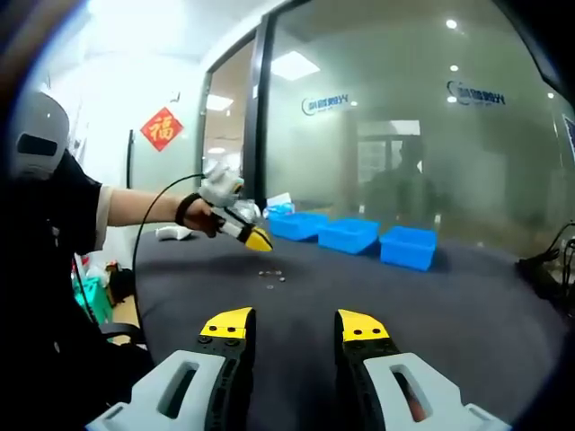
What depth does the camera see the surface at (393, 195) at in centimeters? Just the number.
60.2
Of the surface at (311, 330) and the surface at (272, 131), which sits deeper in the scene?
surface at (272, 131)
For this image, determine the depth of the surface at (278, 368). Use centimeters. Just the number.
13.2
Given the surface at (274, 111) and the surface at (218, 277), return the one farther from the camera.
surface at (274, 111)
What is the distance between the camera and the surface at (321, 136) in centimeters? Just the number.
75.6
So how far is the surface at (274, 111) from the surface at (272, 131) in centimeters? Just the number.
11.8
